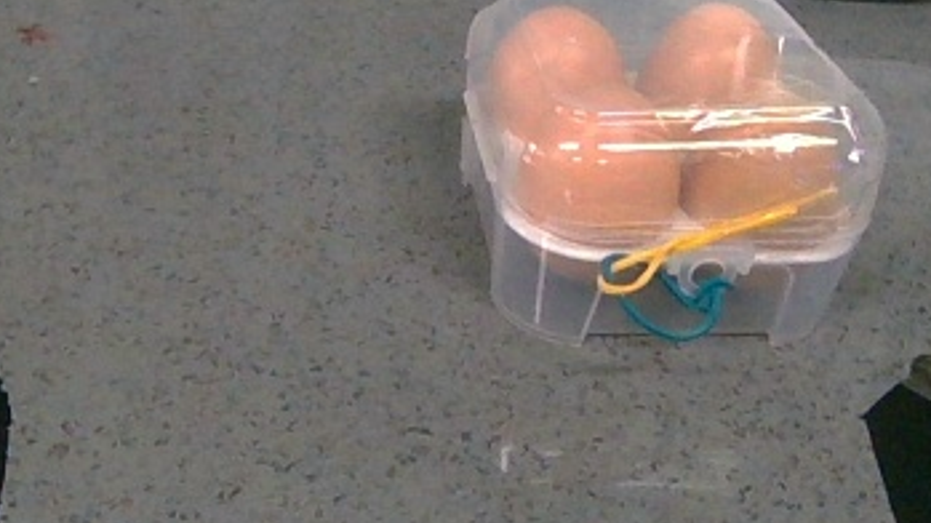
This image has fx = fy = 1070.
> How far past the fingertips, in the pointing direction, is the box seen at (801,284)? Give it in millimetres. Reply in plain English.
The approach-axis offset between the TCP and the box seen at (801,284) is 144 millimetres.
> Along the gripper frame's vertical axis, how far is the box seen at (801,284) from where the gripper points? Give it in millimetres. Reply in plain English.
For the arm to point straight at the box seen at (801,284), its up/down shift in the gripper's frame is 92 millimetres down.
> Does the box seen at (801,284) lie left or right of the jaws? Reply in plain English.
The box seen at (801,284) is positioned to the gripper's right.
